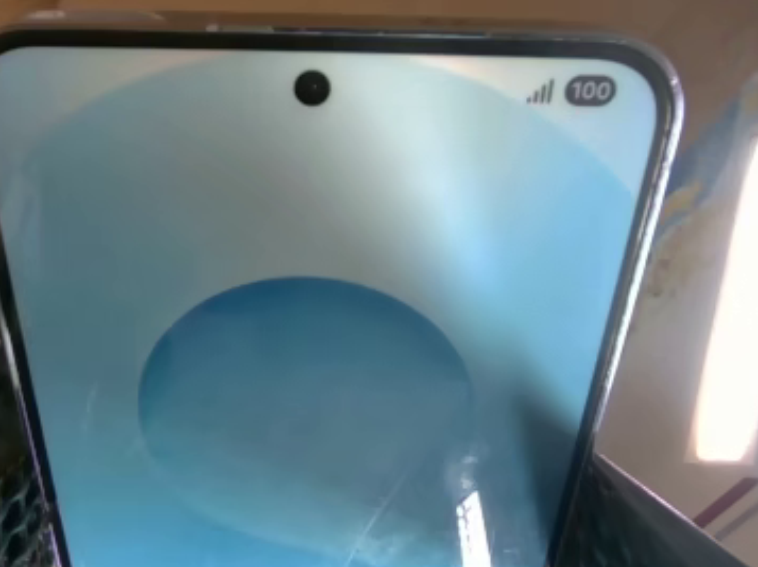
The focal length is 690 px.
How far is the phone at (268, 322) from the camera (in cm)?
8.2
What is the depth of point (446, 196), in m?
0.075
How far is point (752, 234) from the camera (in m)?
2.490
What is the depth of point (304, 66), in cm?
7.0
